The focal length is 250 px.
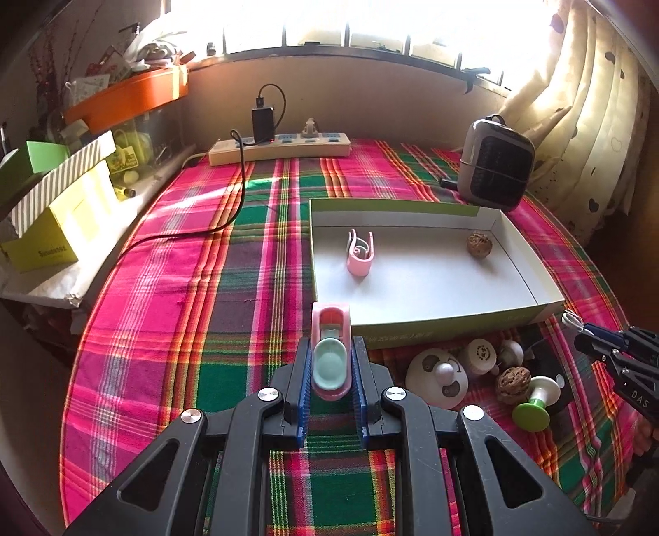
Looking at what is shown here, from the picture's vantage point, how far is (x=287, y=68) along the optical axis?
1.332ft

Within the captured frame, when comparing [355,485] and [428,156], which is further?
[428,156]

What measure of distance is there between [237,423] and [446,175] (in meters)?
0.479

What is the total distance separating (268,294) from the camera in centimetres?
20.5

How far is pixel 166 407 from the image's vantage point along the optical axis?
5.31 inches

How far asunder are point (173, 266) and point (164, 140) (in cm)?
38.3

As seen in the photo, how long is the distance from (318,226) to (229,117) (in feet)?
1.444

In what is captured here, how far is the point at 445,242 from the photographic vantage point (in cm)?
25.8

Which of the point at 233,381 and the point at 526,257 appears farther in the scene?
the point at 526,257

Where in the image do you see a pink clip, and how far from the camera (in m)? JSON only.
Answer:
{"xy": [330, 351], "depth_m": 0.105}

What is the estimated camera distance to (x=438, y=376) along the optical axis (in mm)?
142

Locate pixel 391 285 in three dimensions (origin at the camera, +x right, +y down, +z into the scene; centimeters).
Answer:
(5.3, 0.5, 21.4)

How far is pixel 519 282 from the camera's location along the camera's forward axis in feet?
0.742

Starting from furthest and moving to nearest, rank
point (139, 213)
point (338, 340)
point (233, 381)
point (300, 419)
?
point (139, 213) → point (233, 381) → point (338, 340) → point (300, 419)

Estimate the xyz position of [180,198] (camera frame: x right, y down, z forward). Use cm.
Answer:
(-21.6, -11.9, 30.9)

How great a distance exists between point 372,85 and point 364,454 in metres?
0.630

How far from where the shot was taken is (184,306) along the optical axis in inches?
7.56

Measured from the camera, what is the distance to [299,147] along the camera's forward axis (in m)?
0.389

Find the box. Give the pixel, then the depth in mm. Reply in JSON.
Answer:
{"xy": [412, 330], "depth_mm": 156}
